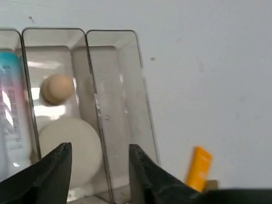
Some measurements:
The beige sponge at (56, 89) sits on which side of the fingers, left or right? left
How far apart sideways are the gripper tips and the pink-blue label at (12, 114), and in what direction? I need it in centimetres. 10 left
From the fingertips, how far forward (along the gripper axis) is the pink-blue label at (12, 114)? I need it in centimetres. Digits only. 11
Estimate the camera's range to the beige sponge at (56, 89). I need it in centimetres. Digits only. 31
